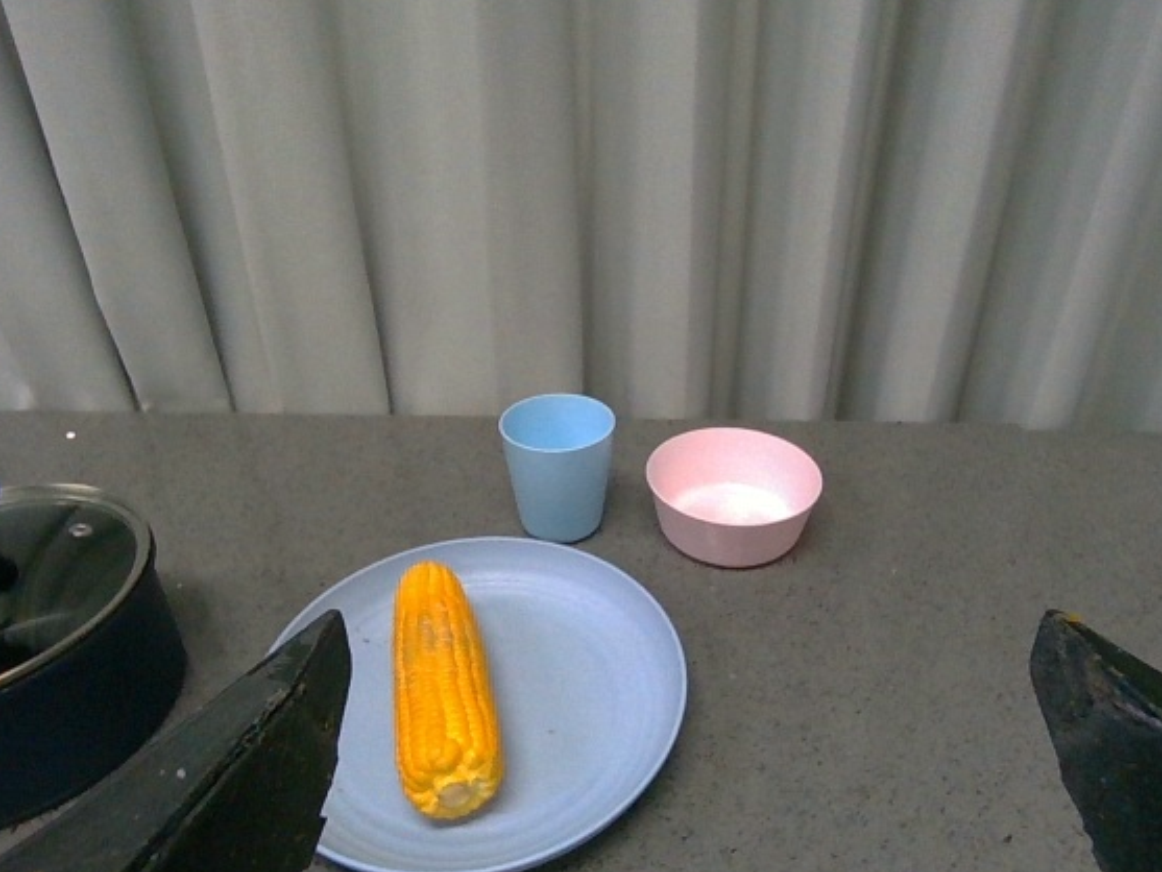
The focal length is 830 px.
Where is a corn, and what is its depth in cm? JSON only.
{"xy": [447, 737], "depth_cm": 37.1}
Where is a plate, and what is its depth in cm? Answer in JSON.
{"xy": [587, 660], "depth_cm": 47.3}
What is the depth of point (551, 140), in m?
0.621
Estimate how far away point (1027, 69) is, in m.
0.598
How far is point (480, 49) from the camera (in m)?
0.571
